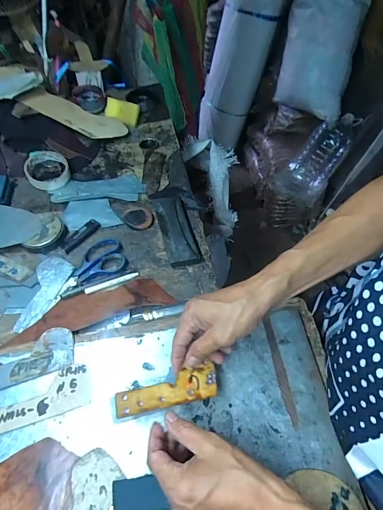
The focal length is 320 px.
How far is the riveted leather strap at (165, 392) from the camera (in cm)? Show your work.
Opposite edges: (114, 406), (216, 377)
True span ≈ 12.3 cm
Apparent span = √((216 - 114)² + (406 - 377)²) = 106 px
Depth = focal length · true span / apparent span = 320 · 12.3 / 106 = 37.1 cm
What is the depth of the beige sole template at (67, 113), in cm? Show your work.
Opposite edges: (23, 95), (123, 136)
True span ≈ 25.5 cm
Apparent span = √((123 - 23)² + (136 - 95)²) = 108 px
Depth = focal length · true span / apparent span = 320 · 25.5 / 108 = 75.6 cm
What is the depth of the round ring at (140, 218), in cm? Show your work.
Opposite edges: (122, 218), (153, 218)
True span ≈ 5.7 cm
Apparent span = 153 - 122 = 31 px
Depth = focal length · true span / apparent span = 320 · 5.7 / 31 = 58.8 cm
